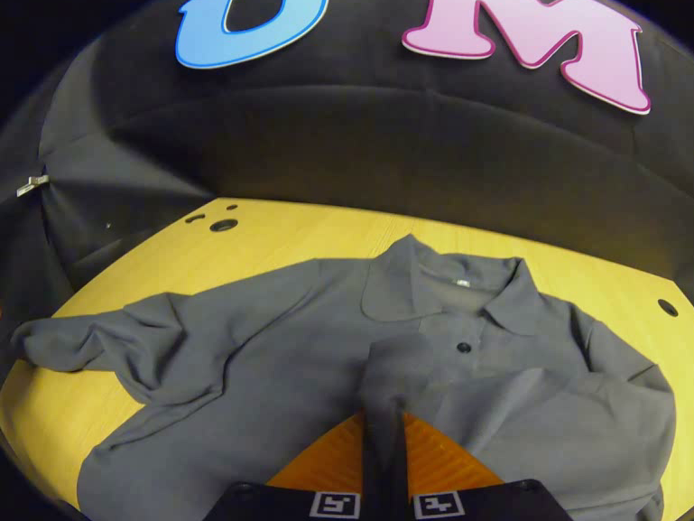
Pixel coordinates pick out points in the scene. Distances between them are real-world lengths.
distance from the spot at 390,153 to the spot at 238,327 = 35 cm
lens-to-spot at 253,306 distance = 30 cm
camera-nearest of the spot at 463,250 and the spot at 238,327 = The spot at 238,327
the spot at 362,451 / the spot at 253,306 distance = 23 cm
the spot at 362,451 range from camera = 9 cm
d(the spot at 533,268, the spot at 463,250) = 12 cm
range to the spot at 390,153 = 42 cm
